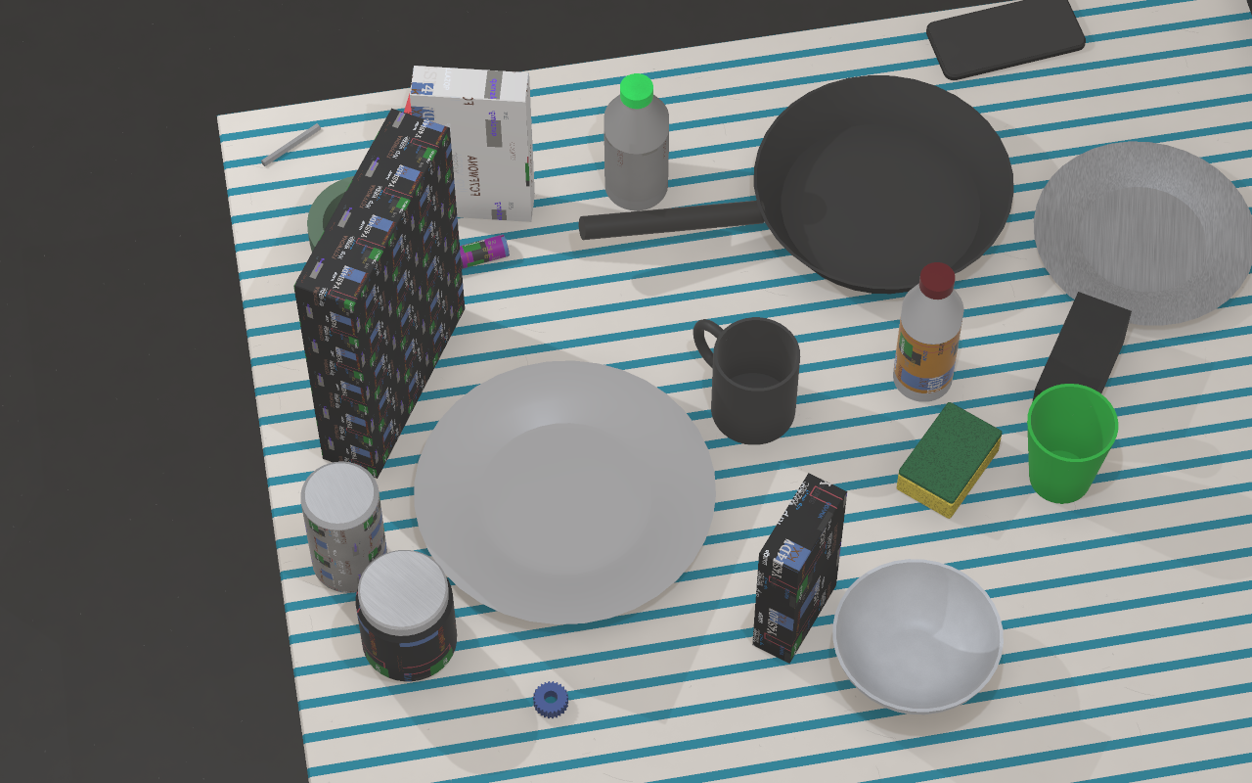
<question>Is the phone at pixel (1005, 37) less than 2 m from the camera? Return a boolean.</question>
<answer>false</answer>
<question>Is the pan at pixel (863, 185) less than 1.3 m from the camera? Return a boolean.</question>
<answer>false</answer>
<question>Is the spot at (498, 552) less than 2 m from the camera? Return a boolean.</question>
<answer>false</answer>
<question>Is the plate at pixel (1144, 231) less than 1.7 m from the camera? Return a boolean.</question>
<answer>false</answer>
